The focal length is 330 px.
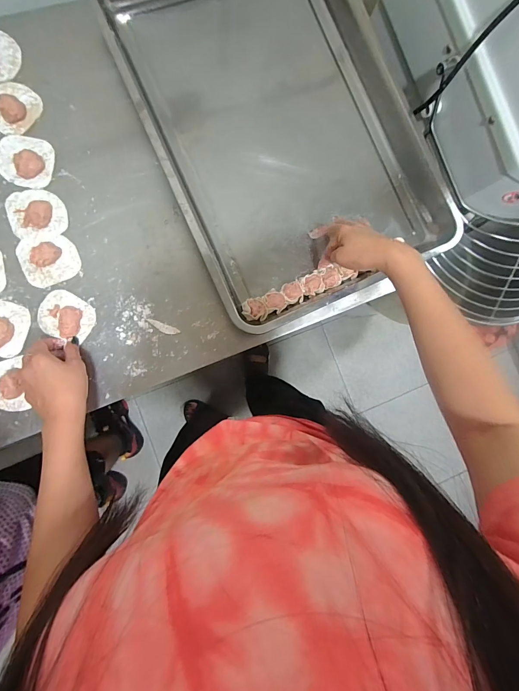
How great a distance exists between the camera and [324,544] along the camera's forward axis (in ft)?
0.553

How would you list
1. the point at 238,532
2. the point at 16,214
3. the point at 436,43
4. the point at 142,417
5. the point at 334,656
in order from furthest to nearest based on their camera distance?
the point at 142,417
the point at 436,43
the point at 16,214
the point at 238,532
the point at 334,656

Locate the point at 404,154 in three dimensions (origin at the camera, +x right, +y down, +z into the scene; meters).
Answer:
(0.236, -0.314, 0.517)

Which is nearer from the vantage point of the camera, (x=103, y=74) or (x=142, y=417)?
(x=103, y=74)

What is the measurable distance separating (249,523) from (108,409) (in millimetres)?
1078

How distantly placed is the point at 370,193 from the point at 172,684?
607mm

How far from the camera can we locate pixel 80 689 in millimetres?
145

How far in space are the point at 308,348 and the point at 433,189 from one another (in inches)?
34.44

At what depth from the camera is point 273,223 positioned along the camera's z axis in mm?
519

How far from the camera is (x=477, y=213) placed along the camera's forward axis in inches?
24.57

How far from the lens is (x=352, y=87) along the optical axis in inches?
20.77

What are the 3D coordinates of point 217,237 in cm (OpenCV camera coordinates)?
(-6.7, -17.3, 50.4)

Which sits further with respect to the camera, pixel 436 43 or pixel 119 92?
pixel 436 43

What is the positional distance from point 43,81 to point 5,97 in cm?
6.5

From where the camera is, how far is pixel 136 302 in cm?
48.5

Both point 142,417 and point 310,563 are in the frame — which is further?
point 142,417

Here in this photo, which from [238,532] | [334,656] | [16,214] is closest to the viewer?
[334,656]

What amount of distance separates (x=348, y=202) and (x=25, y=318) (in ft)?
1.748

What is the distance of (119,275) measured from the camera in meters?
0.481

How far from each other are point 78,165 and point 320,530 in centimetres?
56.4

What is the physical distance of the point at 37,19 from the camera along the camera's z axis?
44.6 centimetres

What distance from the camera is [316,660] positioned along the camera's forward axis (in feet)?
0.477

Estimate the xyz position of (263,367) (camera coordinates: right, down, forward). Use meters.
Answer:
(0.014, 0.079, 1.276)
